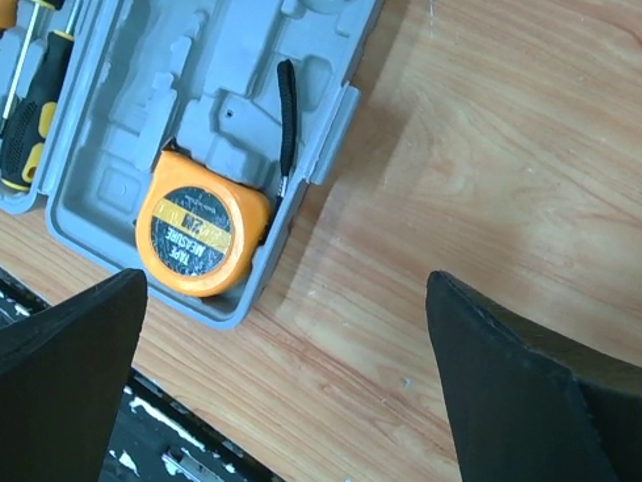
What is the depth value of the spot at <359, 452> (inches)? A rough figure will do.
Its depth is about 10 in.
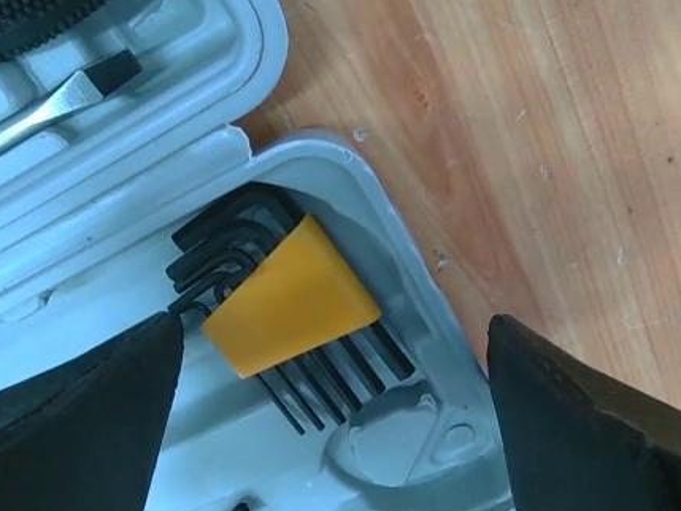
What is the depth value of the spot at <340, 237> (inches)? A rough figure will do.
Its depth is about 6 in.
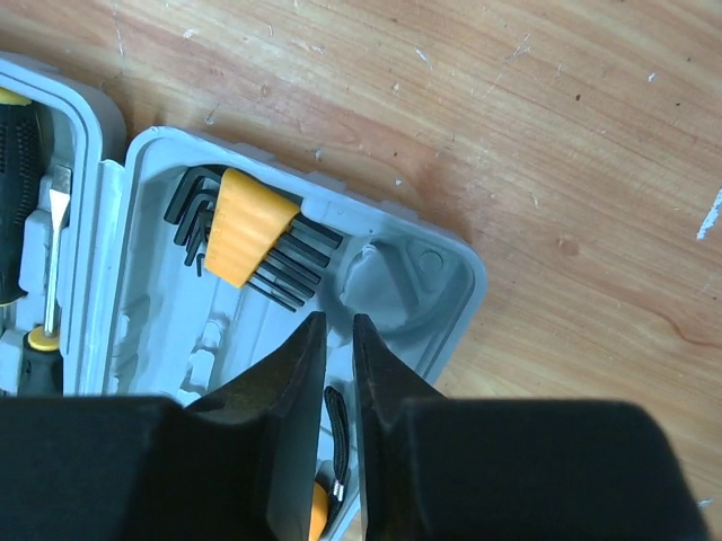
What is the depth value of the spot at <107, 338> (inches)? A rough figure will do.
Its depth is about 7 in.
